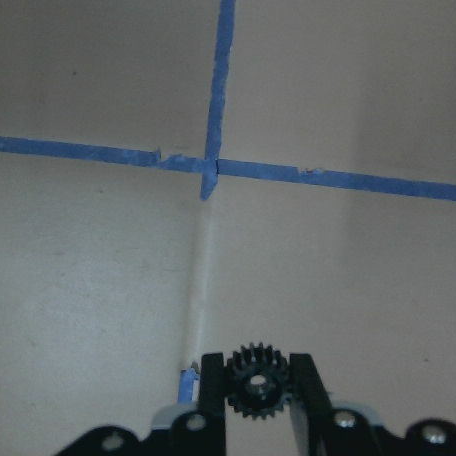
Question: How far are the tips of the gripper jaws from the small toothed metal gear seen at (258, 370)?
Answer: The small toothed metal gear seen at (258, 370) is 0.5 cm away.

